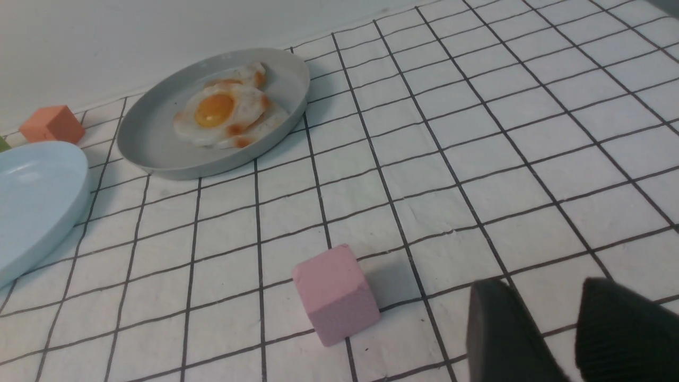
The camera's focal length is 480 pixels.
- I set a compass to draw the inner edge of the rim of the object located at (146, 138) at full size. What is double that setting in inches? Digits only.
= 7
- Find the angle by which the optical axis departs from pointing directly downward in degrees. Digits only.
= 48
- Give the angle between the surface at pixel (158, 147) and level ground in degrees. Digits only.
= 9
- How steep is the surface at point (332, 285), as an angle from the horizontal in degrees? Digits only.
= 1
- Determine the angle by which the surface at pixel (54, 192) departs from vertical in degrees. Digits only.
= 88
